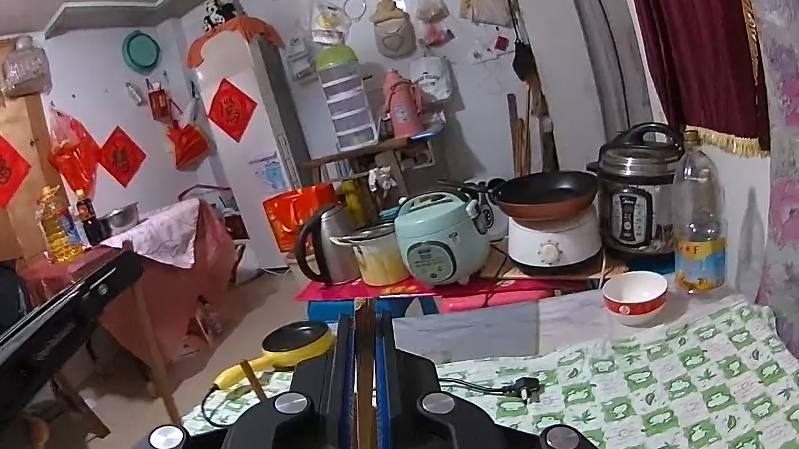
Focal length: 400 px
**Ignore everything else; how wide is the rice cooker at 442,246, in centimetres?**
19.0 centimetres

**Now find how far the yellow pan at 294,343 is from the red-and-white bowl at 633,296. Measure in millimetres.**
649 millimetres

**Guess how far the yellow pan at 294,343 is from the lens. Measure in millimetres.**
788 millimetres

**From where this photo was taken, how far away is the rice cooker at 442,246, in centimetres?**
87.7 centimetres

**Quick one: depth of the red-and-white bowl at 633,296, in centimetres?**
54.7 centimetres

